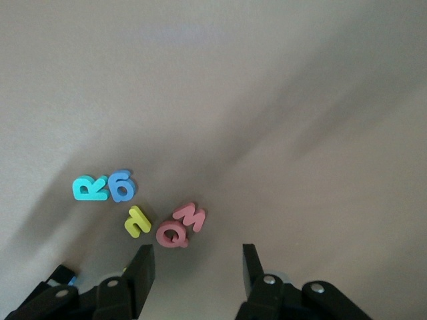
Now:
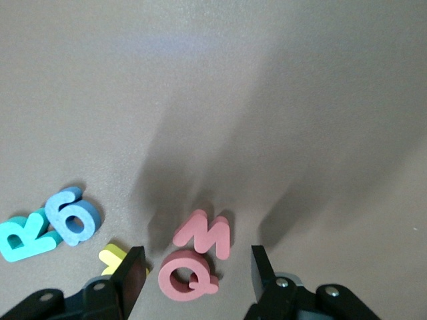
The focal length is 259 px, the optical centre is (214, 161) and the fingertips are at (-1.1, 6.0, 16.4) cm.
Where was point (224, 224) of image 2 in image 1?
[203, 214]
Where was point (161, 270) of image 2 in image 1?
[159, 228]
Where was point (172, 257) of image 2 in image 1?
[168, 223]
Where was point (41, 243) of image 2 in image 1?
[98, 195]
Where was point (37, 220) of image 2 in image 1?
[101, 182]
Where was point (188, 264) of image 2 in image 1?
[176, 229]
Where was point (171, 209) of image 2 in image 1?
[174, 193]
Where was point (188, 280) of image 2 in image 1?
[171, 237]
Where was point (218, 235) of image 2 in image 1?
[198, 218]
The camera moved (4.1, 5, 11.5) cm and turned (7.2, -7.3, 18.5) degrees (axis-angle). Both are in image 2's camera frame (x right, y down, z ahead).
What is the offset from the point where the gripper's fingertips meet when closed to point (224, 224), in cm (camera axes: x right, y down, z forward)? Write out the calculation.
In image 1: (203, 214)
Lens distortion: small
Corrected for the turn = (203, 214) rotated by (-7.2, 7.3, -18.5) degrees = (259, 244)
Parallax in x = 259 - 224 = 35 px
Pixels from centre = 259 - 214 = 45 px
Depth = (focal length * move right - pixels from centre * move ahead) / parallax = (259 * 4.1 - 45 * 11.5) / 35 = (1061.9 - 517.5) / 35 = 544.4 / 35 = 15.6 cm
Right of the camera = (x - centre x) * depth / focal length = (224 - 214) * 15.6 / 259 = 0.6 cm
Down from the camera = (y - centre y) * depth / focal length = (224 - 161) * 15.6 / 259 = 3.8 cm
From the fingertips = (right, down, depth) - fingertips = (0.6, 3.8, 15.6) - (-1.1, 6.0, 16.4) = (1.7, -2.2, -0.8) cm
If I closed now, would that point be between the fingertips? no
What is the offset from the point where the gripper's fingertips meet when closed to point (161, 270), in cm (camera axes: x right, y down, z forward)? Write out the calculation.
In image 1: (159, 228)
Lens distortion: small
Corrected for the turn = (159, 228) rotated by (-7.2, 7.3, -18.5) degrees = (221, 272)
Parallax in x = 221 - 161 = 60 px
Pixels from centre = 221 - 214 = 7 px
Depth = (focal length * move right - pixels from centre * move ahead) / parallax = (259 * 4.1 - 7 * 11.5) / 60 = (1061.9 - 80.5) / 60 = 981.4 / 60 = 16.4 cm
Right of the camera = (x - centre x) * depth / focal length = (161 - 214) * 16.4 / 259 = -3.4 cm
Down from the camera = (y - centre y) * depth / focal length = (270 - 161) * 16.4 / 259 = 6.9 cm
From the fingertips = (right, down, depth) - fingertips = (-3.4, 6.9, 16.4) - (-1.1, 6.0, 16.4) = (-2.3, 0.9, 0.0) cm
If I closed now, would that point be between the fingertips? maybe
